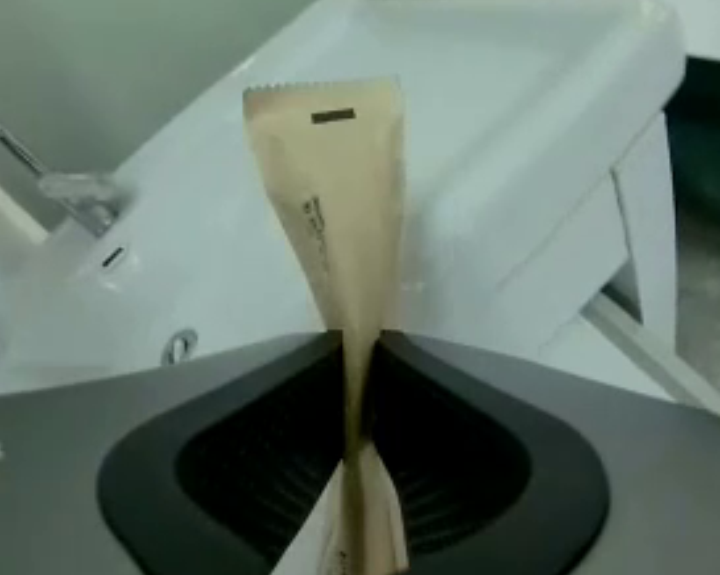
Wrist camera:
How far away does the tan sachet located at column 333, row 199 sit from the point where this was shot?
About 11.2 centimeters.
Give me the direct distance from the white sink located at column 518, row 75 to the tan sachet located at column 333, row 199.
About 19.6 centimeters.
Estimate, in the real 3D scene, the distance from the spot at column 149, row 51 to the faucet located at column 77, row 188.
About 31.2 centimeters.
